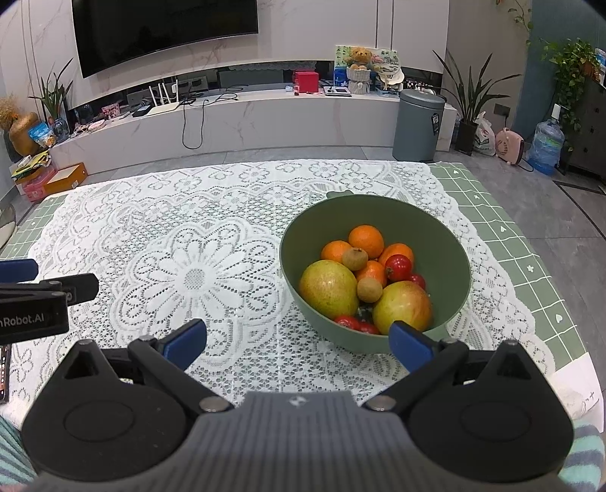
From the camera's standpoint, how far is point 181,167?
1.478m

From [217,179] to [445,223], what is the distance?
0.433 metres

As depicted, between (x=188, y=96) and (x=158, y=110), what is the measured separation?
0.221 metres

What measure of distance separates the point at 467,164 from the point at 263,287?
171.0cm

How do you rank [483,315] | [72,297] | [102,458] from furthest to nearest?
[483,315] > [72,297] > [102,458]

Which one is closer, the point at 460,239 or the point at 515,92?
the point at 460,239

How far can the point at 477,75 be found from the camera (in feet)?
4.521

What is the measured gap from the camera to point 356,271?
0.307m

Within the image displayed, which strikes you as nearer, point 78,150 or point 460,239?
point 460,239

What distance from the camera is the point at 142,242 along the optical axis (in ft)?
1.358

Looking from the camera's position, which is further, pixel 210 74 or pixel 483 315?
pixel 210 74

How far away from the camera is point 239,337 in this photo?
298mm

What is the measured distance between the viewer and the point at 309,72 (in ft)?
4.623

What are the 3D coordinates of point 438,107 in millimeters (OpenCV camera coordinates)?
(714, -751, 1178)

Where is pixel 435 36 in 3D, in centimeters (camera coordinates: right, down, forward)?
(87.9, -140.5, 125.7)

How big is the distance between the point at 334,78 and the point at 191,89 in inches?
35.42

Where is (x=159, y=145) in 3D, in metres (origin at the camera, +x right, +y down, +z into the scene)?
(-0.846, -0.670, 1.495)

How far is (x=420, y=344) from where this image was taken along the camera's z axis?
0.097 m

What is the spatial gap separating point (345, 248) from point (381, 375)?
5.84 inches

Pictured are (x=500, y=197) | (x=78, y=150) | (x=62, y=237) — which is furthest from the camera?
(x=78, y=150)

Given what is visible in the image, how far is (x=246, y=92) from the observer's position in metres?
1.507

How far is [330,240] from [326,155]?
4.229 ft

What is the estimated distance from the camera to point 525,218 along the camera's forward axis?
1.131 m
